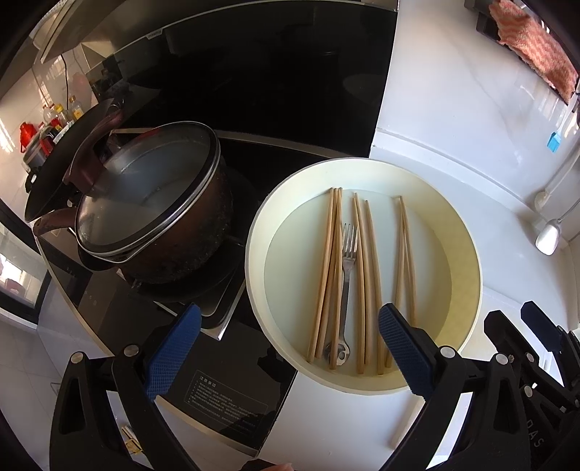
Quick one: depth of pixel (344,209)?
0.30 meters
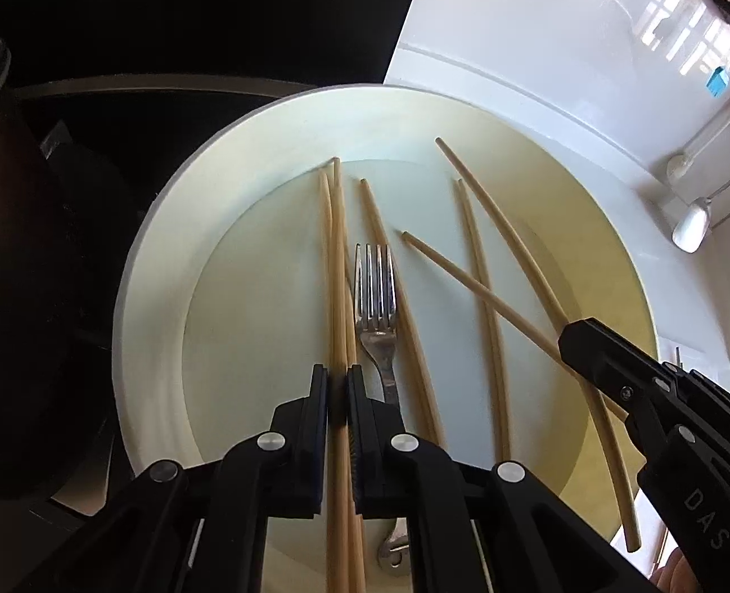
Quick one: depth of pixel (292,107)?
0.15 meters
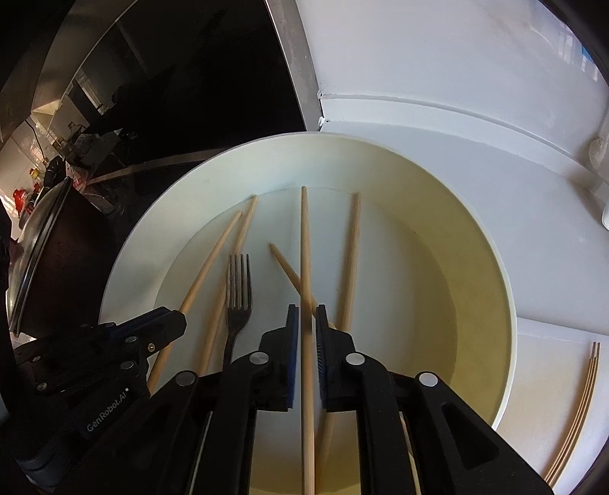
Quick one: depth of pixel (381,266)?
0.16 meters
